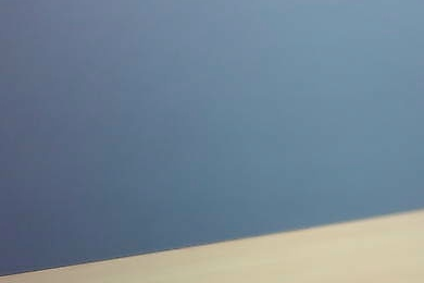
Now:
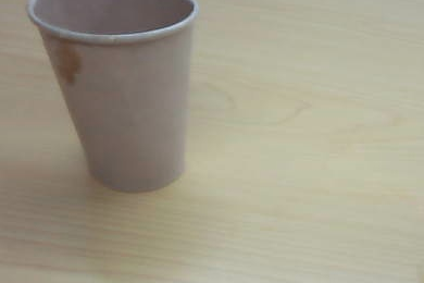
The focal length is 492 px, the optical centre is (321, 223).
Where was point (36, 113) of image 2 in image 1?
out of view
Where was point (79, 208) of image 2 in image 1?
out of view
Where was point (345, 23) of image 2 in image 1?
out of view
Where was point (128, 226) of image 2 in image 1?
out of view
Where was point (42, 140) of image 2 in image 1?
out of view
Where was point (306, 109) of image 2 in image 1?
out of view
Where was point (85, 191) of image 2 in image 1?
out of view
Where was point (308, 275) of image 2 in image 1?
out of view
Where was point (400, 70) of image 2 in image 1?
out of view
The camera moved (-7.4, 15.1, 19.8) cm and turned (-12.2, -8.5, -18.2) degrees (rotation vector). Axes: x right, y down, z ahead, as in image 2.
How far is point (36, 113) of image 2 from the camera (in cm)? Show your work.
In image 1: out of view, so can't triangulate
Depth by eye ~ 32.0 cm
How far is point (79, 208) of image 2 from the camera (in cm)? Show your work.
In image 1: out of view, so can't triangulate
Depth by eye ~ 26.3 cm
